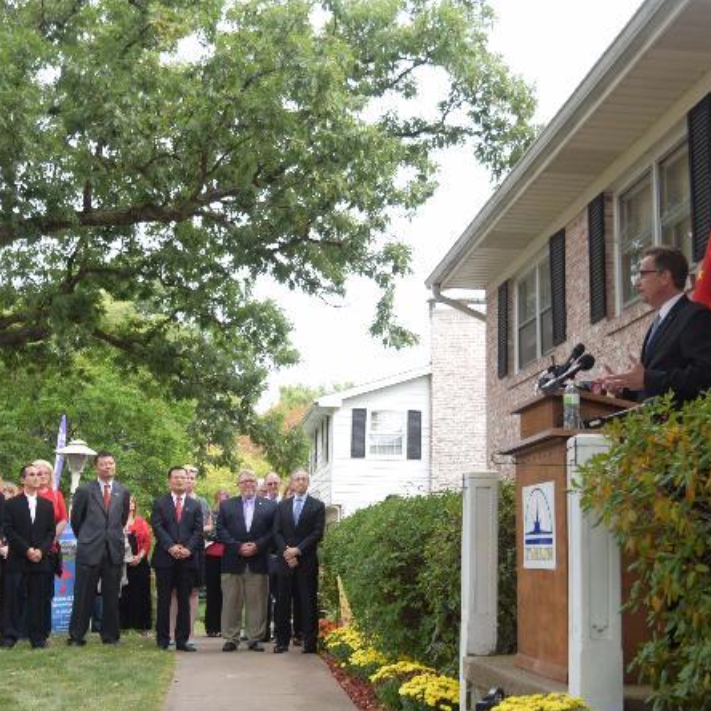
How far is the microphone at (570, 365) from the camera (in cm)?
541.4
